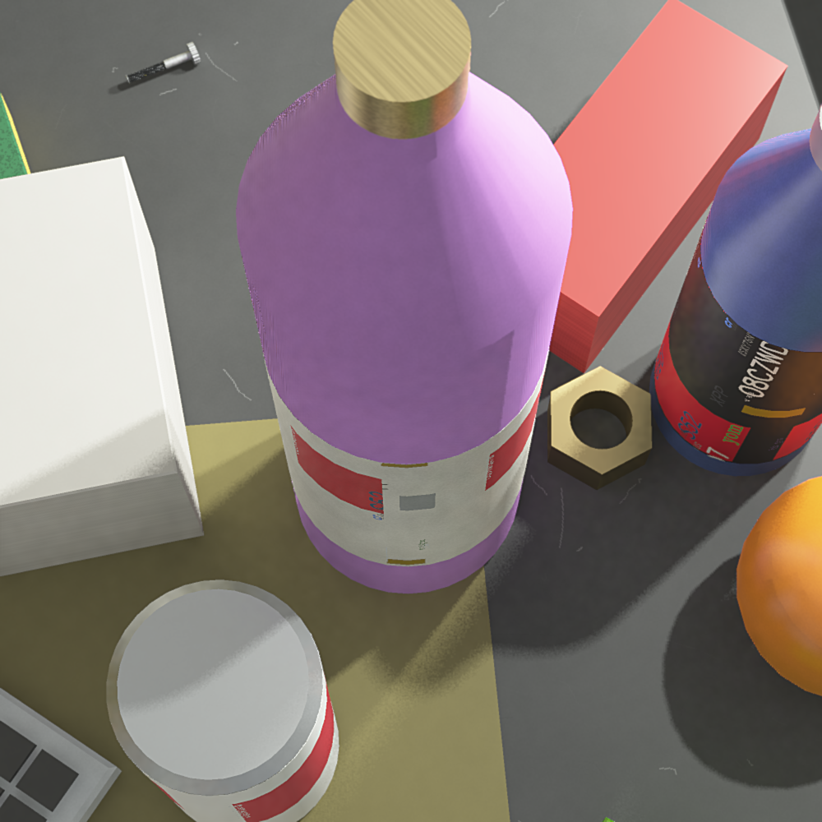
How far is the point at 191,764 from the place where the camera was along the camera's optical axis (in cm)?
49.2

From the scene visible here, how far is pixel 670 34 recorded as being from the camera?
0.66 meters

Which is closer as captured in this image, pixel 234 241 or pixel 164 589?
pixel 164 589

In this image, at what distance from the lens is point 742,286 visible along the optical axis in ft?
1.69

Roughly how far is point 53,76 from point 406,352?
36.3 cm

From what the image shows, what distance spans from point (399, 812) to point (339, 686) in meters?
0.05

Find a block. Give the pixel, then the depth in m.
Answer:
[652,164], 0.636 m

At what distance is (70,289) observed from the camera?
1.949 ft

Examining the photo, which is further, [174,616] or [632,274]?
[632,274]

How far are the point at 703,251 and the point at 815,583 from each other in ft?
0.40

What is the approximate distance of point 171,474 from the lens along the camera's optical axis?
1.873 ft

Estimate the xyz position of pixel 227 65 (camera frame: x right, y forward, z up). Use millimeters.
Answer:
(-80, 718, 150)

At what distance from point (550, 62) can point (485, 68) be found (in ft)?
0.09

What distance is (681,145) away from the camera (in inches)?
25.17

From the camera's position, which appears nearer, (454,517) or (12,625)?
(454,517)

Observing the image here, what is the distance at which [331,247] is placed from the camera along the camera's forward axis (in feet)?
1.31

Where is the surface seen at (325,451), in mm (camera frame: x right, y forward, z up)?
(-26, 501, -12)

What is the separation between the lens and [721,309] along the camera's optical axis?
0.54 m

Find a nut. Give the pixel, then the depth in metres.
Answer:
[611, 400], 0.650 metres
